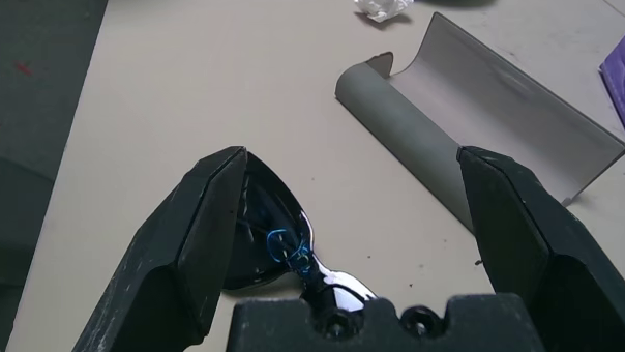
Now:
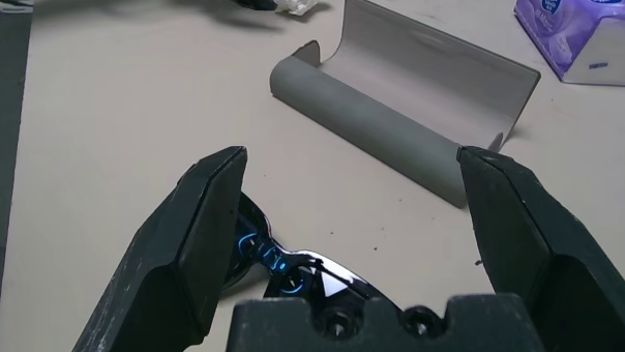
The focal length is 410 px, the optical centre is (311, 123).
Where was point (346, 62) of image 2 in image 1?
[418, 82]
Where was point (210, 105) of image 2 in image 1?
[272, 92]
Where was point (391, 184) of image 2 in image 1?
[439, 221]
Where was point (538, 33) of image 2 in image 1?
[624, 98]
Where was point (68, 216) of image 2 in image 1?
[117, 172]
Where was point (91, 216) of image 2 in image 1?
[138, 178]
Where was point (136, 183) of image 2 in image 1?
[186, 155]
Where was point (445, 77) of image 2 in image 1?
[518, 122]
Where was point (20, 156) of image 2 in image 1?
[83, 100]
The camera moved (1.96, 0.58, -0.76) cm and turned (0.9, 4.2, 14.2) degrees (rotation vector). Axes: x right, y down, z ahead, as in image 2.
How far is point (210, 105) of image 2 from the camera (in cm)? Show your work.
Match in image 1: (272, 92)
Lens distortion: small
With the camera's turn undone = (272, 92) rotated by (-0.9, -4.2, -14.2) degrees = (236, 112)
Parallax in x = 236 - 210 = 26 px
Pixels from centre = 236 - 311 = -75 px
Depth = (focal length · move right - pixels from centre · move ahead) / parallax = (410 · 1.96 - (-75) · (-0.76)) / 26 = (803.6 - 57) / 26 = 746.6 / 26 = 28.7 cm
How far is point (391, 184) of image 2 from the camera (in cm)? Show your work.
Match in image 1: (439, 221)
Lens distortion: small
With the camera's turn undone = (439, 221) rotated by (-0.9, -4.2, -14.2) degrees = (428, 195)
Parallax in x = 428 - 391 = 37 px
Pixels from centre = 428 - 311 = 117 px
Depth = (focal length · move right - pixels from centre · move ahead) / parallax = (410 · 1.96 - 117 · (-0.76)) / 37 = (803.6 - (-88.92)) / 37 = 892.52 / 37 = 24.1 cm
